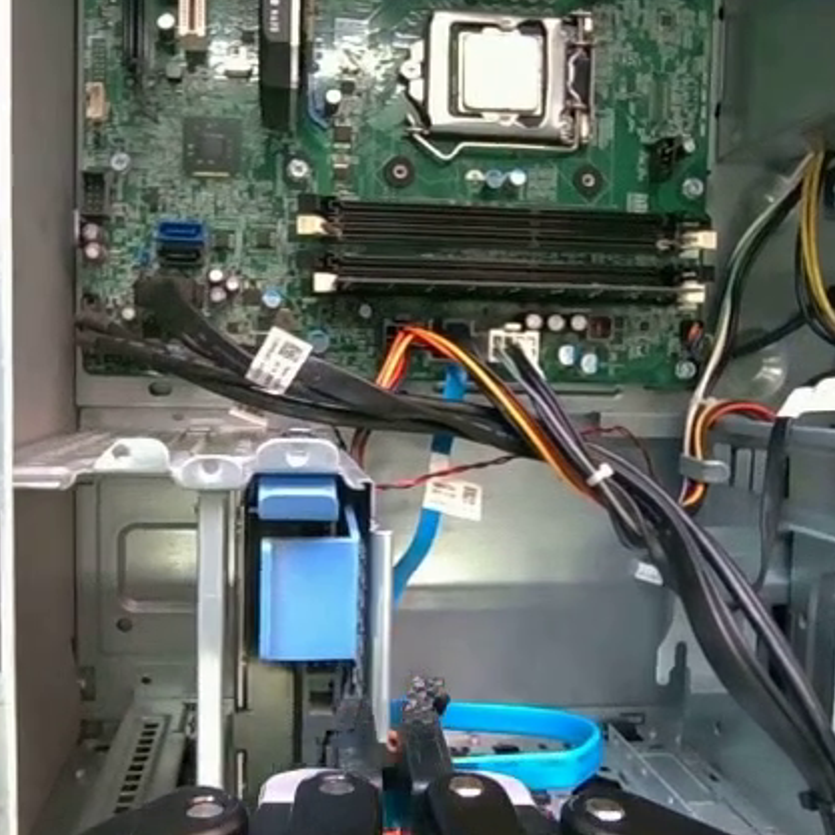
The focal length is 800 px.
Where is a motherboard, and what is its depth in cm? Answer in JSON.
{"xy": [359, 135], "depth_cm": 30.2}
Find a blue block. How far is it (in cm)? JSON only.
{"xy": [309, 575], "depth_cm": 16.9}
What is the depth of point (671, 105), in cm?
31.2
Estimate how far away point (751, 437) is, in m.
0.278
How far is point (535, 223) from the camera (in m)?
0.303
